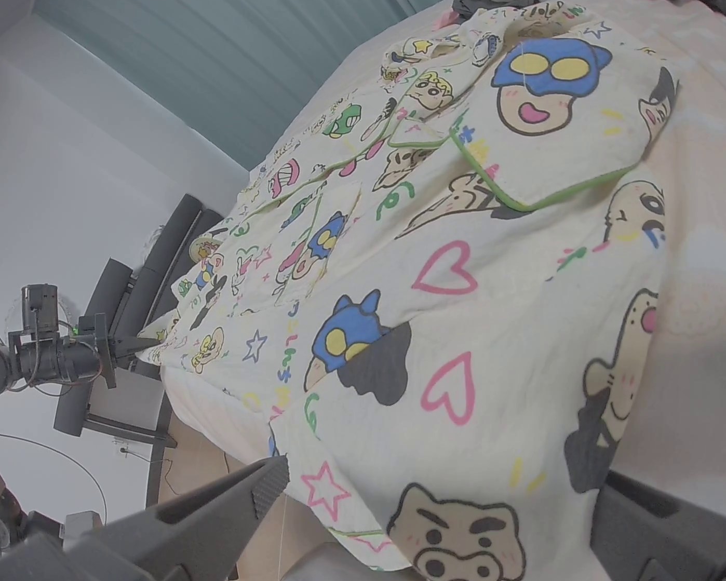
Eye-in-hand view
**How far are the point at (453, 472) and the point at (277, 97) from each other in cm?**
209.9

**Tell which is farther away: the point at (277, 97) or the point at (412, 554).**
point at (277, 97)

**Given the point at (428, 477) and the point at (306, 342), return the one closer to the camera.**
point at (428, 477)

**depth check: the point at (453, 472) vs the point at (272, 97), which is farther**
point at (272, 97)

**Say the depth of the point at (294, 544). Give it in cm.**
54.5

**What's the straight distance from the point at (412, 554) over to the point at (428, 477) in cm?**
3.6

